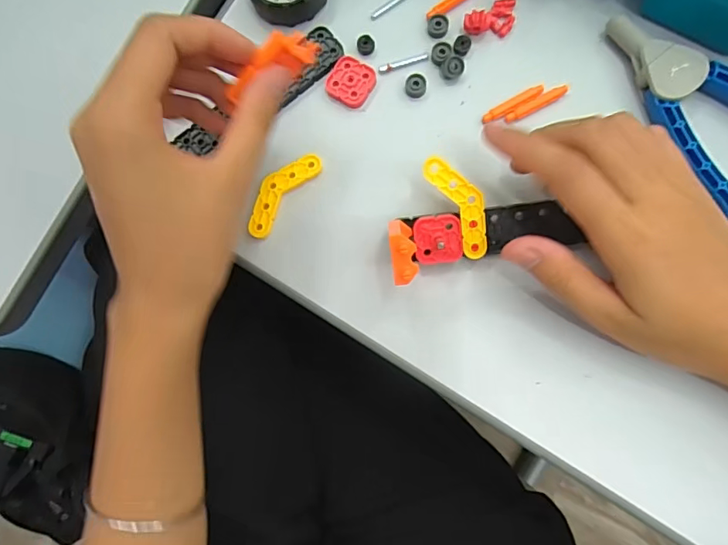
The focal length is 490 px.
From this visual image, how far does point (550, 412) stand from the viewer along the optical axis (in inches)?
10.39

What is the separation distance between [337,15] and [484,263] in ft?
0.573

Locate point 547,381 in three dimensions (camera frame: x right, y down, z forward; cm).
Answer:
(9.9, 5.9, 26.5)

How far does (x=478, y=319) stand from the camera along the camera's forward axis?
27.1 centimetres

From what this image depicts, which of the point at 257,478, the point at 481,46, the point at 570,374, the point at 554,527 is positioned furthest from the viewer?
the point at 554,527

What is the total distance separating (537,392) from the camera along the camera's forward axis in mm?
265

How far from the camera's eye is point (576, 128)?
0.728 feet

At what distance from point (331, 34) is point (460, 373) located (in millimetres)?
213

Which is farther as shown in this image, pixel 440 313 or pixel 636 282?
pixel 440 313

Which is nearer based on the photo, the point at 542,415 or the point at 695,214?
the point at 695,214

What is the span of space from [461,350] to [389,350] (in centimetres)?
3.9

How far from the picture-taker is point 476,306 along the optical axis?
10.70 inches

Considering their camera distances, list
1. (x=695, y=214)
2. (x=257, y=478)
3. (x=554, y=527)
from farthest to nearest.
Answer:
(x=554, y=527) > (x=257, y=478) > (x=695, y=214)

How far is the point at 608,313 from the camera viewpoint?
22.4cm

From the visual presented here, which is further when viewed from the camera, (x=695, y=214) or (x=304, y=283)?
(x=304, y=283)

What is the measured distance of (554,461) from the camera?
26.2cm

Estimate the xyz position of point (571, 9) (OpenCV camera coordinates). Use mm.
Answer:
(121, -153, 287)

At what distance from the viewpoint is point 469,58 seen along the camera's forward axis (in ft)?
0.951

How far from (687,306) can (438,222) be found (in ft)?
0.388

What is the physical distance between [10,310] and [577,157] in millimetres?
331

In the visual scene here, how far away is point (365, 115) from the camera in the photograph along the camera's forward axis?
29.3cm

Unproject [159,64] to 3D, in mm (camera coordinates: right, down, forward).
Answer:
(-82, -83, 197)

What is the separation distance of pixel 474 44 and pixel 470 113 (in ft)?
0.139
